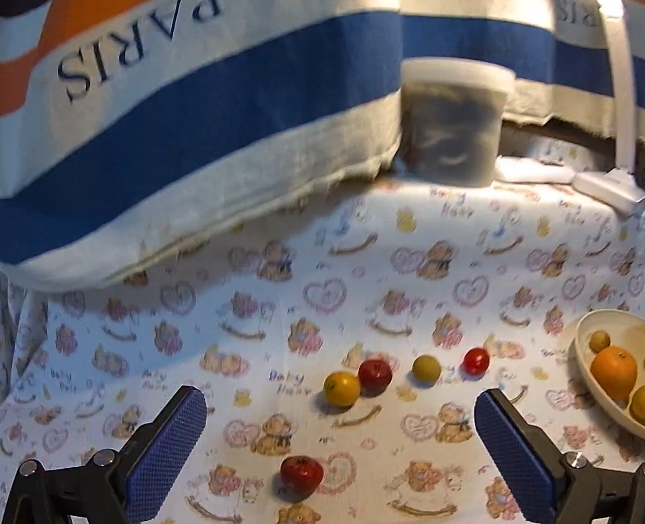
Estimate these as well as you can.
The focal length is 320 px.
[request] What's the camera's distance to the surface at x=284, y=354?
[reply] 0.273 meters.
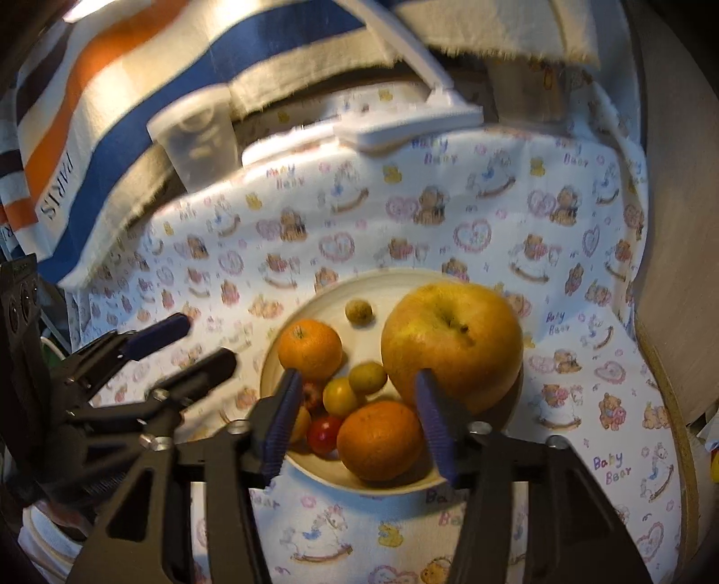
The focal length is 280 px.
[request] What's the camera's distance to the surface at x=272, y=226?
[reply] 0.259 meters.
